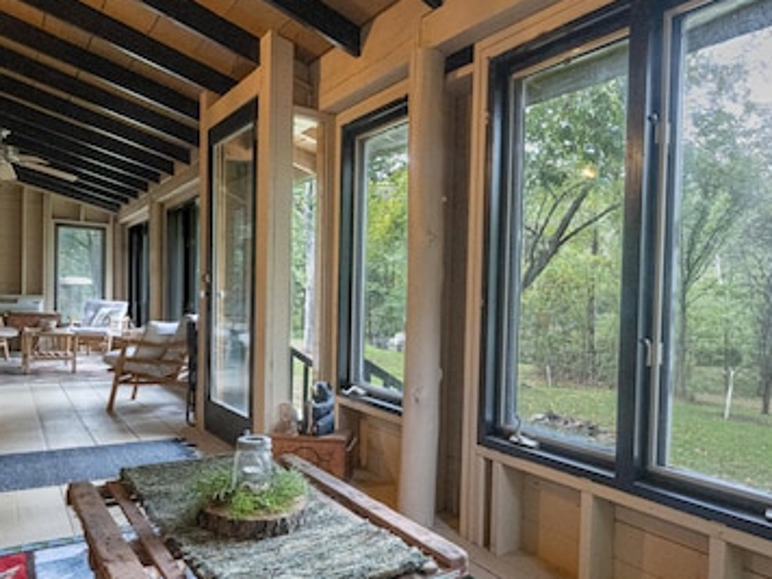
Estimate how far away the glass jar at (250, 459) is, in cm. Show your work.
Endpoints: (253, 433), (253, 491)
Physical size ≈ 13.7 cm
Size in pixels = 491 − 433 = 58 px
Focal length ≈ 580 px
Depth = focal length × physical size ÷ size in pixels = 580 × 13.7 ÷ 58 = 137.0 cm
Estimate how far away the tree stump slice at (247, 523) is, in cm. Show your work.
Endpoints: (199, 525), (303, 517)
Physical size ≈ 22.5 cm
Size in pixels = √((303 − 199)² + (525 − 517)²) = 104 px
Depth = focal length × physical size ÷ size in pixels = 580 × 22.5 ÷ 104 = 125.5 cm
